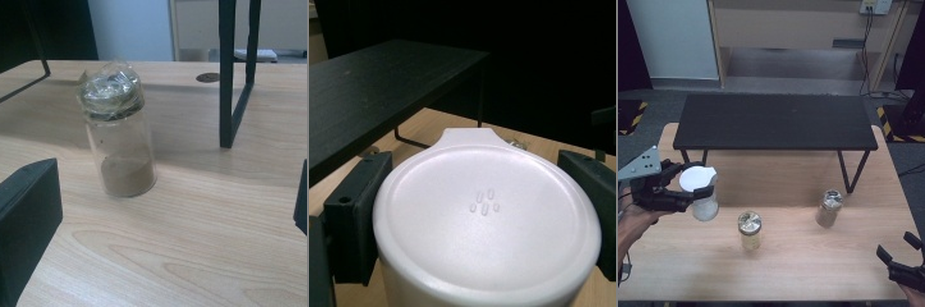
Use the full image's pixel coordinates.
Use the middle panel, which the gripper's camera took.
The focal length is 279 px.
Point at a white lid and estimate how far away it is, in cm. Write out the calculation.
Location: (484, 218)
Endpoints: (373, 217), (597, 217)
Span in pixels = 597 - 373 = 224 px
Physical span ≈ 5.9 cm
Distance from the camera = focal length · physical span / span in pixels = 279 · 5.9 / 224 = 7.3 cm
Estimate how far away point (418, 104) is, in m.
0.322
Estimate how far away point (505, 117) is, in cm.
131.7
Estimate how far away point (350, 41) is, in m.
1.474
